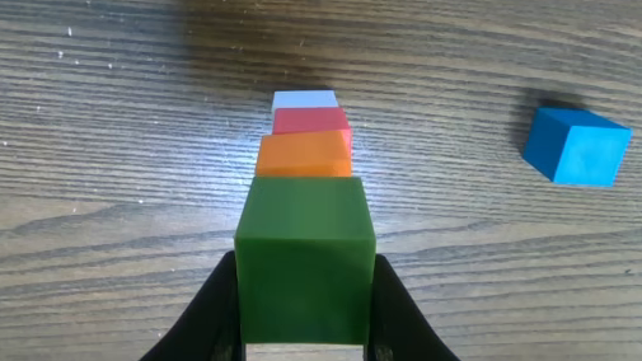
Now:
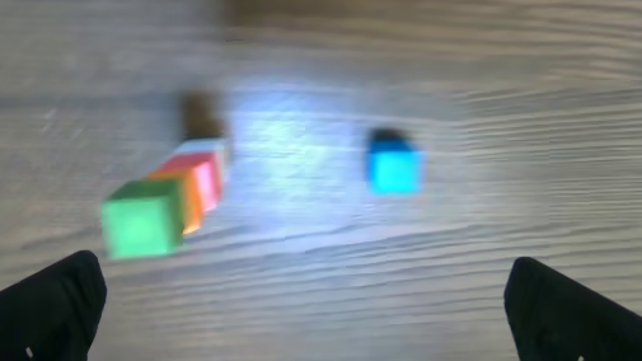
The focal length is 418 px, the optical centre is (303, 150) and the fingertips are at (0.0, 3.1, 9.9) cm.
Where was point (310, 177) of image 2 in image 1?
[443, 154]
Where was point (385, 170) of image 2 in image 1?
[577, 152]
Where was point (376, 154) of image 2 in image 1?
[568, 129]
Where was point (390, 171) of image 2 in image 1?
[584, 153]
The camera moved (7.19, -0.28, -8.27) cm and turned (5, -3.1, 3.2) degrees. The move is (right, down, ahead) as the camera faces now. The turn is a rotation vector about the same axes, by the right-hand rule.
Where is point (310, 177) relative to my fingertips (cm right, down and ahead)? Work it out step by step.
Match in image 1: (443, 154)
Lens distortion: small
With the camera's turn undone = (443, 154) rotated by (-5, 3.1, -3.2) degrees = (470, 182)
Parallax in x = 470 - 310 = 160 px
Pixels from centre = 470 - 303 = 167 px
Depth = (focal length * move right - pixels from centre * move ahead) / parallax = (418 * 7.19 - 167 * (-8.27)) / 160 = (3005.42 - (-1381.09)) / 160 = 4386.51 / 160 = 27.4 cm
Right of the camera = (x - centre x) * depth / focal length = (310 - 303) * 27.4 / 418 = 0.5 cm
Down from the camera = (y - centre y) * depth / focal length = (177 - 150) * 27.4 / 418 = 1.8 cm
Offset = (right, down, depth) - fingertips = (0.5, 1.8, 27.4) - (0.0, 3.1, 9.9) = (0.5, -1.3, 17.5) cm
Would the fingertips close on that exact spot? no
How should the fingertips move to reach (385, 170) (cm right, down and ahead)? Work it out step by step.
Match in image 1: (577, 152)
Lens distortion: small
With the camera's turn undone = (577, 152) rotated by (-5, 3.1, -3.2) degrees = (612, 173)
Parallax in x = 612 - 385 = 227 px
Pixels from centre = 612 - 303 = 309 px
Depth = (focal length * move right - pixels from centre * move ahead) / parallax = (418 * 7.19 - 309 * (-8.27)) / 227 = (3005.42 - (-2555.43)) / 227 = 5560.85 / 227 = 24.5 cm
Right of the camera = (x - centre x) * depth / focal length = (385 - 303) * 24.5 / 418 = 4.8 cm
Down from the camera = (y - centre y) * depth / focal length = (170 - 150) * 24.5 / 418 = 1.2 cm
Offset = (right, down, depth) - fingertips = (4.8, 1.2, 24.5) - (0.0, 3.1, 9.9) = (4.8, -1.9, 14.6) cm
Would the fingertips close on that exact spot? no
